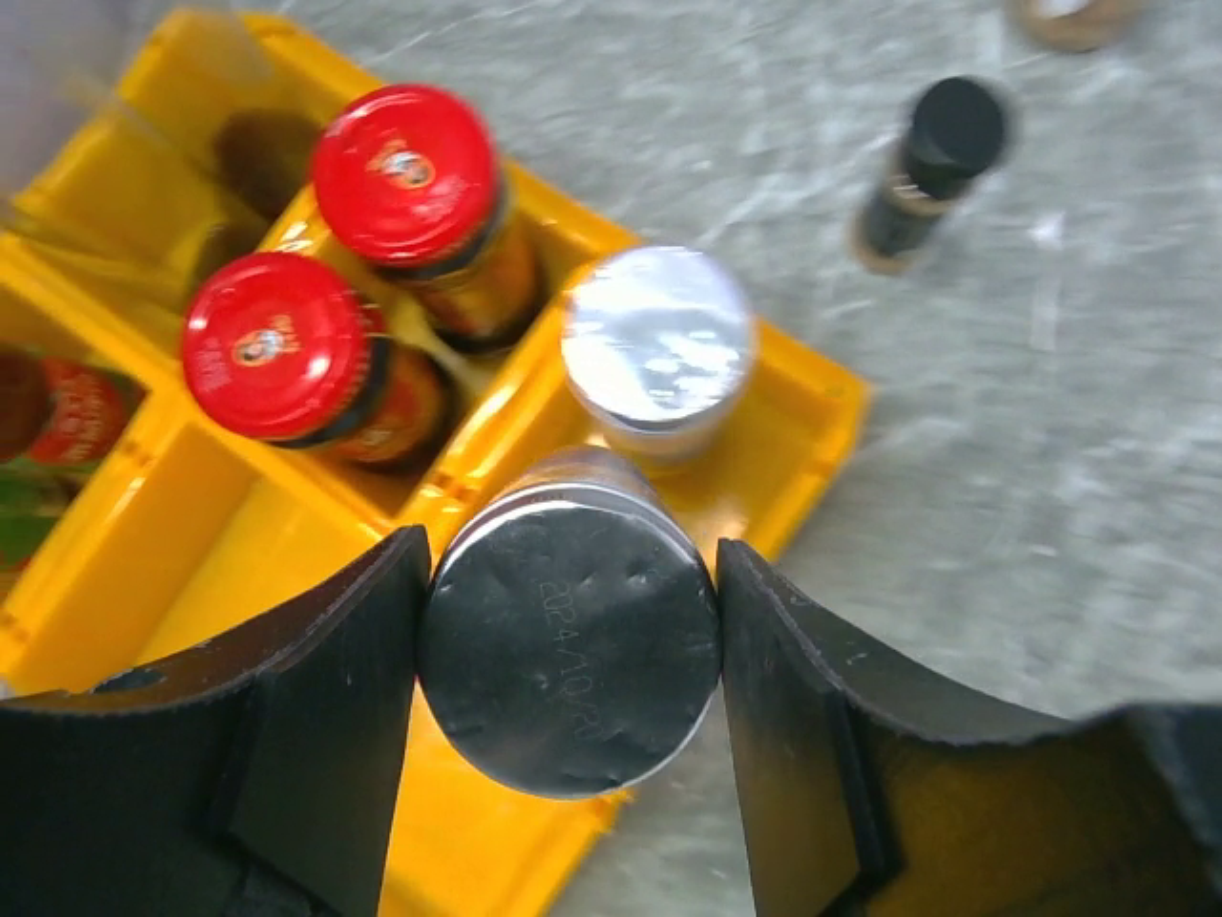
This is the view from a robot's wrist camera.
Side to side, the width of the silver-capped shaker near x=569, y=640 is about 0.05 m.
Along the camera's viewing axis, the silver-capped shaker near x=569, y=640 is 0.13 m out.
